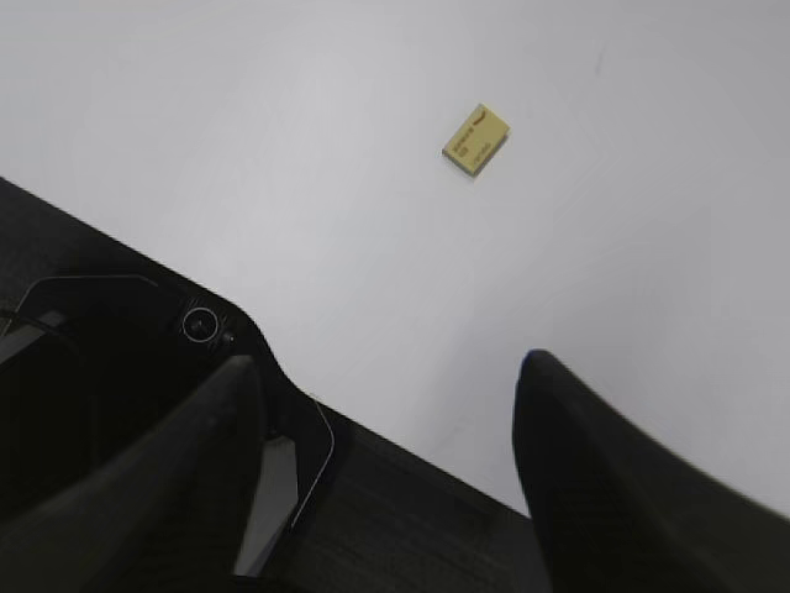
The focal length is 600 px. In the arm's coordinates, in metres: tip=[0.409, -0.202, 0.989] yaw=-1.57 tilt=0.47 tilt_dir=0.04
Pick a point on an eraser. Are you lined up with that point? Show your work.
Eraser: pixel (482, 135)
Where the gripper would land: (391, 336)
Offset right in the picture: about 0.049 m
Offset up in the picture: about 0.107 m
Picture right, in the arm's axes = (cos(yaw), sin(yaw)) = (cos(-1.57), sin(-1.57)) = (0.001, -1.000)
Picture up, in the arm's axes = (-sin(yaw), cos(yaw)) = (1.000, 0.001)
Move = offset right * picture right + offset up * picture up = 0.049 * (0.001, -1.000) + 0.107 * (1.000, 0.001) = (0.107, -0.049) m
Goal = tip + move = (0.409, -0.202) + (0.107, -0.049) = (0.516, -0.251) m
Distance to move = sqrt(0.107^2 + (-0.049)^2) = 0.118 m
Lined up (within 0.02 m)? 0.118 >= 0.02, so no
